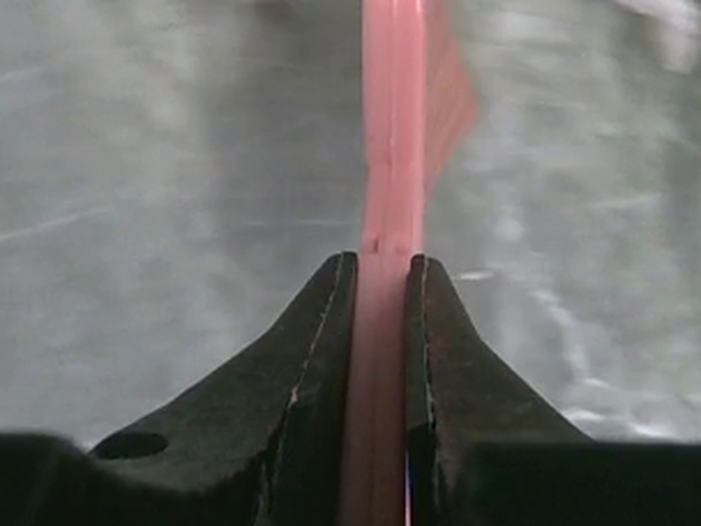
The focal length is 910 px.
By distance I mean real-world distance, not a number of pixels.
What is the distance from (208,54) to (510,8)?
0.296ft

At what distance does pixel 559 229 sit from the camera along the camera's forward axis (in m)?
0.311

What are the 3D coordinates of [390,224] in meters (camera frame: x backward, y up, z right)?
(-0.140, 0.006, 0.006)

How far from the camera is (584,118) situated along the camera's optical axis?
291mm

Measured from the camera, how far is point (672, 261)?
0.337 meters

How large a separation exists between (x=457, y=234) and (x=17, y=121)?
139 millimetres

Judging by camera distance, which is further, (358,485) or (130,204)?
(130,204)

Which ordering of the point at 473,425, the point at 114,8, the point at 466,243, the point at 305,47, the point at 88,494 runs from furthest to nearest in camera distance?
the point at 466,243, the point at 305,47, the point at 114,8, the point at 473,425, the point at 88,494

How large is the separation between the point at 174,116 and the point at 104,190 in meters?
0.028

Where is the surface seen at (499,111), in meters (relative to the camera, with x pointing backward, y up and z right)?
(-0.279, 0.047, 0.047)

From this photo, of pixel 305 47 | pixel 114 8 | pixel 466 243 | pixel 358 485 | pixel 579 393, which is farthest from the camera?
pixel 579 393

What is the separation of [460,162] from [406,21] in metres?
0.147

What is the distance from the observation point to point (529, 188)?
0.298 meters

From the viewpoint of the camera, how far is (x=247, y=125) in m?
0.256

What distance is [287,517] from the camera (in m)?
0.077

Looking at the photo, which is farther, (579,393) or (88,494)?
(579,393)

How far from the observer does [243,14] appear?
0.784 feet

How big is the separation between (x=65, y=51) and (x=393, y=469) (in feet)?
0.525

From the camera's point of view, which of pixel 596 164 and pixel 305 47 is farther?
pixel 596 164

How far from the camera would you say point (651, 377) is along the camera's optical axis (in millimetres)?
366

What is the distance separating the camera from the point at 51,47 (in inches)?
9.00

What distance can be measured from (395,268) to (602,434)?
27.0 cm

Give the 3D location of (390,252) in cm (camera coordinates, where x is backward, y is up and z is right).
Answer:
(-13.6, 0.2, 0.6)
